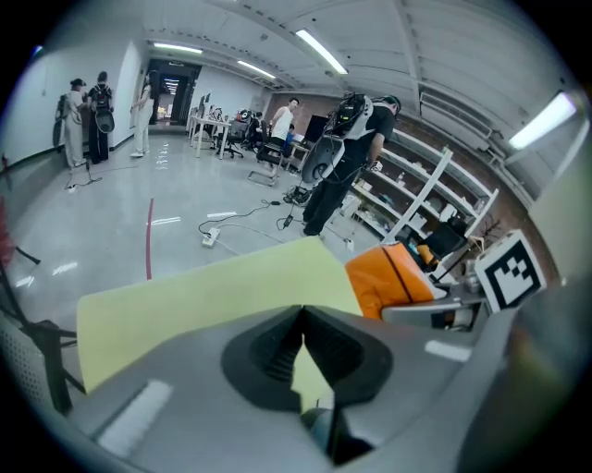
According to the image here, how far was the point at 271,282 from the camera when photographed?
0.450 m

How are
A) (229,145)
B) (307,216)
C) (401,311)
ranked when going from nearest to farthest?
(401,311)
(307,216)
(229,145)

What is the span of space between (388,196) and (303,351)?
314.5 centimetres

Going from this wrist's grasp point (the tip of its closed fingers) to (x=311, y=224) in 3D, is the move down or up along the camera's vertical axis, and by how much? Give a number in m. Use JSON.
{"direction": "up", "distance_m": 0.172}

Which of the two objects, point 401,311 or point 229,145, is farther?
point 229,145

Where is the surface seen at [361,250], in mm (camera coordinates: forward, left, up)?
(1787, -815, -195)

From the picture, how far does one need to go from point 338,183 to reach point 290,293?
39.69 inches

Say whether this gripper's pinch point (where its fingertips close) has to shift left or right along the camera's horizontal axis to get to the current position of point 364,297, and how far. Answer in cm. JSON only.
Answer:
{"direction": "right", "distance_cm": 8.1}

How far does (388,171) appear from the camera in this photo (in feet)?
8.189

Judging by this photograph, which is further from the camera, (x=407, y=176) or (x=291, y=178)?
(x=291, y=178)

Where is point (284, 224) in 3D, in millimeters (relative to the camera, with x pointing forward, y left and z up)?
(1509, 177, 126)

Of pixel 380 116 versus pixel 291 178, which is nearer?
pixel 380 116

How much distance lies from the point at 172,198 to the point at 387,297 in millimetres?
1771

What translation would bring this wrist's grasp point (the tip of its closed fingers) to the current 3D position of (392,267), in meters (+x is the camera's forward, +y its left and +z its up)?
(0.040, -0.104, 0.016)

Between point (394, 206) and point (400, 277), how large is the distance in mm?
2822

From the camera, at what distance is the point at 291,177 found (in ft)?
10.395

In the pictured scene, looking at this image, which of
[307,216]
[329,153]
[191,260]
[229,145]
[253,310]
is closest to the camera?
[253,310]

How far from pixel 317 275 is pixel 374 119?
4.122 ft

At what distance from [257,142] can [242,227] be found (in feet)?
14.271

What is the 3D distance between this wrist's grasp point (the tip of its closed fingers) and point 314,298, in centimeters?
39.5

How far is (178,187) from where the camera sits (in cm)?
126.0

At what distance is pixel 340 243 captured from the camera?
1715 mm

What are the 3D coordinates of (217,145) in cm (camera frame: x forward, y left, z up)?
(300.6, 220.6, 243.3)

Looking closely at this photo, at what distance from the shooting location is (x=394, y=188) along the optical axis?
8.189 ft

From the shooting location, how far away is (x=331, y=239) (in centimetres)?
169.6

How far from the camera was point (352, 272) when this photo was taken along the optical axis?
19.0cm

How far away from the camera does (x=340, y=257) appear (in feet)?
4.871
